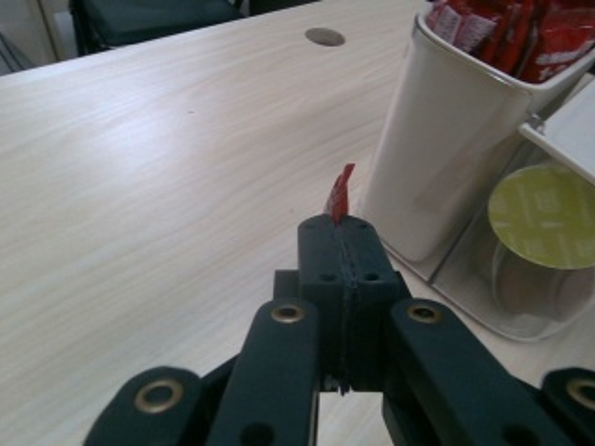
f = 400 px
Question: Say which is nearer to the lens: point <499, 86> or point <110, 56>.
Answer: point <499, 86>

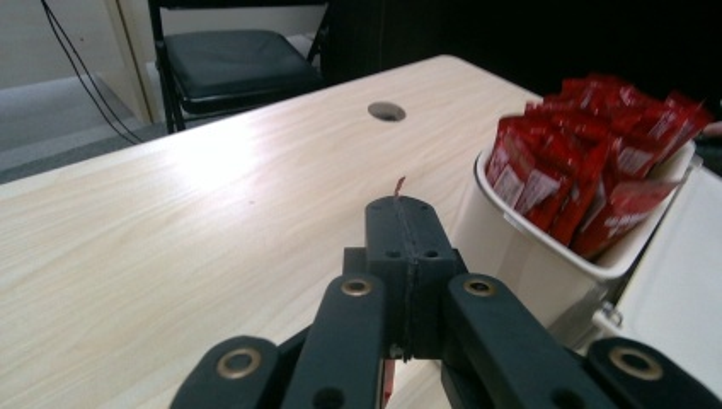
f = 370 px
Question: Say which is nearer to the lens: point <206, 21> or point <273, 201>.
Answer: point <273, 201>

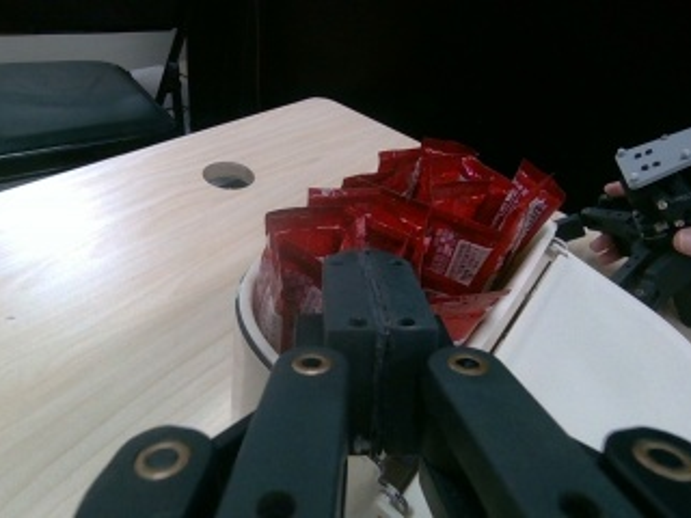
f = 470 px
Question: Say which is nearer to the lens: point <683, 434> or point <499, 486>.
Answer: point <499, 486>

